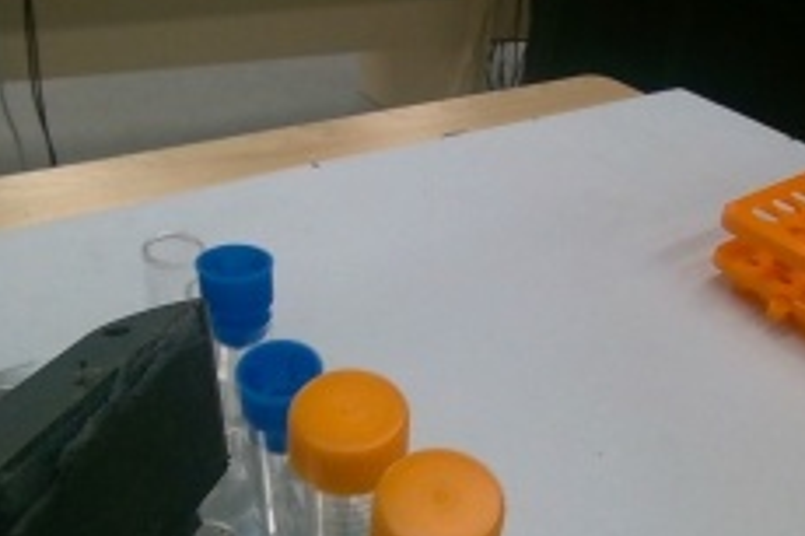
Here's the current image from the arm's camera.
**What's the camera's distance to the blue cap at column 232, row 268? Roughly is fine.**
6 inches

